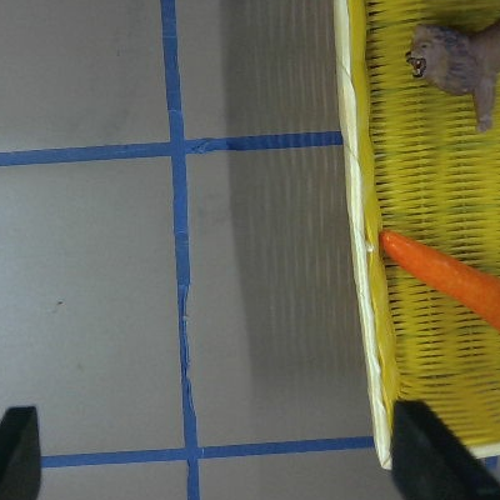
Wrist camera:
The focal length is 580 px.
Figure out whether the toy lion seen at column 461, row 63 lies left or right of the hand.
right
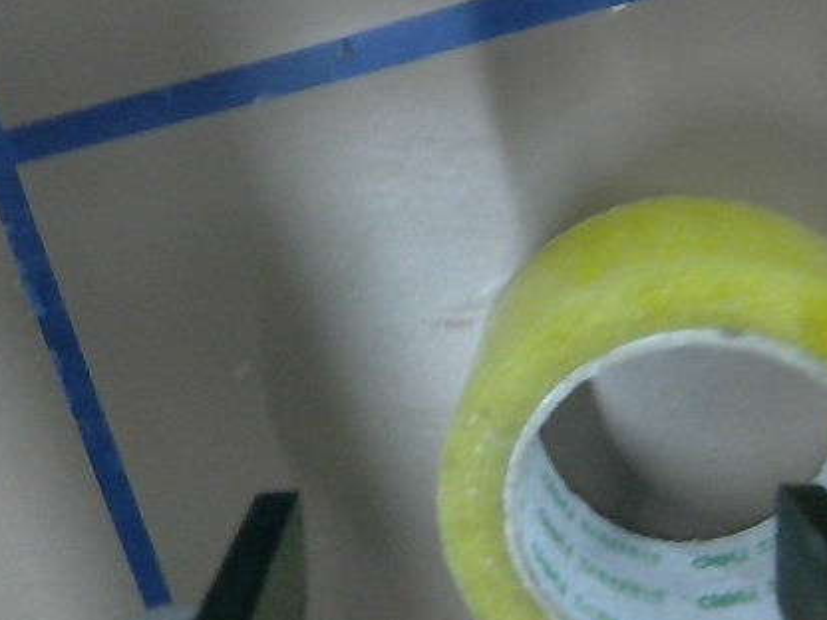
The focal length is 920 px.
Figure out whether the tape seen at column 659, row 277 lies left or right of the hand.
right
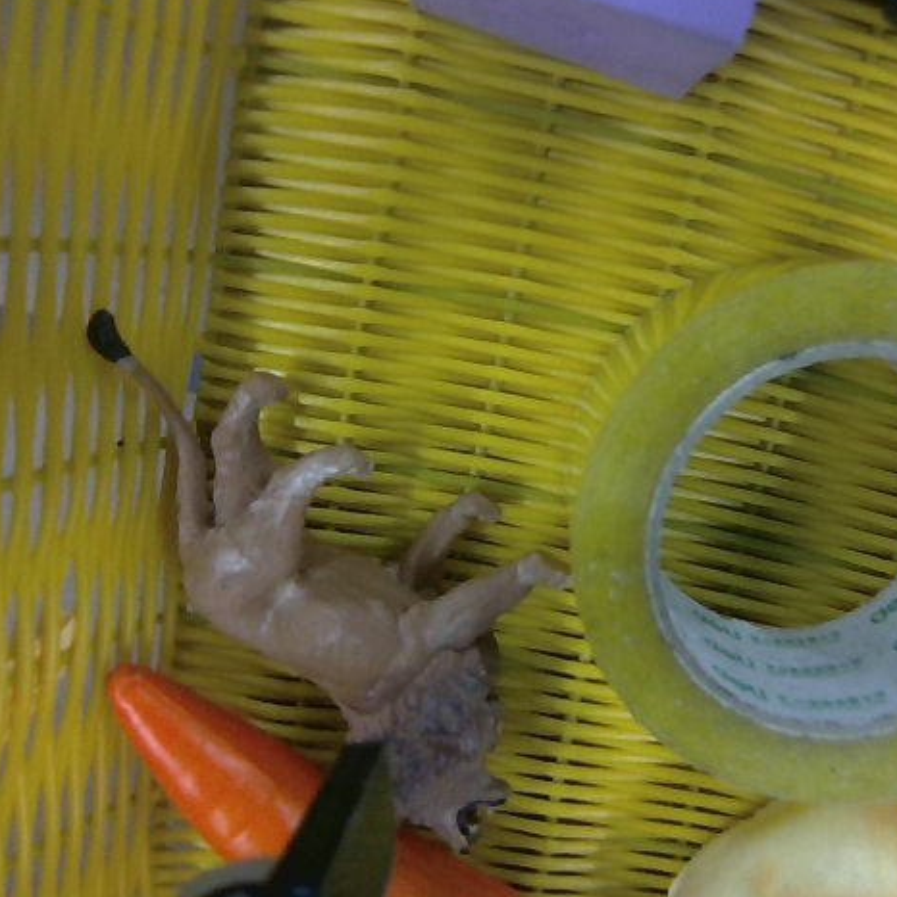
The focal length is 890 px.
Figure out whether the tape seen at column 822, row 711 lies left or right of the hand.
right
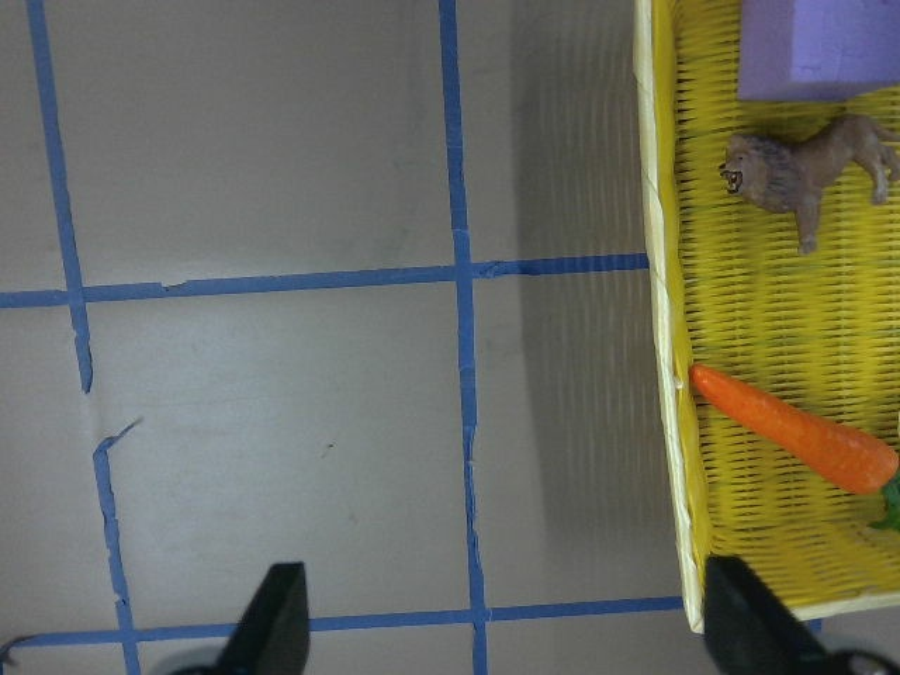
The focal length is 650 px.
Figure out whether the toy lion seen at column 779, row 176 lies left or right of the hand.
right
